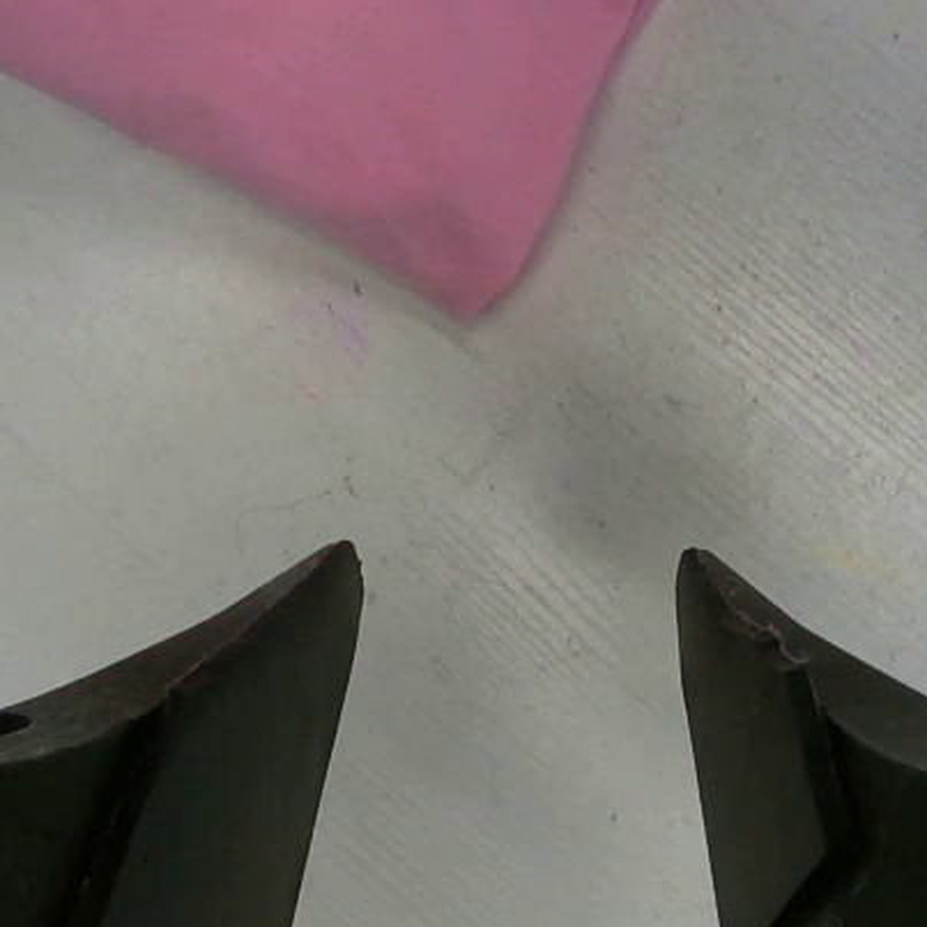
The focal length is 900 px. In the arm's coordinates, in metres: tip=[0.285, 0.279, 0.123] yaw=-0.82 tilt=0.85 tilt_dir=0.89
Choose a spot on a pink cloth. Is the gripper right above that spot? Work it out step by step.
Pink cloth: at (392, 67)
Where the gripper would land: (590, 511)
Offset right in the picture ≈ -0.047 m
Offset up in the picture ≈ 0.114 m
Picture right, in the arm's axes = (cos(yaw), sin(yaw)) = (cos(-0.82), sin(-0.82)) = (0.682, -0.731)
Picture up, in the arm's axes = (-sin(yaw), cos(yaw)) = (0.731, 0.682)
Move = offset right · picture right + offset up · picture up = -0.047 · (0.682, -0.731) + 0.114 · (0.731, 0.682) = (0.051, 0.112) m
Target = tip + move = (0.285, 0.279) + (0.051, 0.112) = (0.336, 0.391) m
Length of the move = √(0.051² + 0.112²) = 0.123 m
Lined up (within 0.02 m)? 0.123 ≥ 0.02, so no
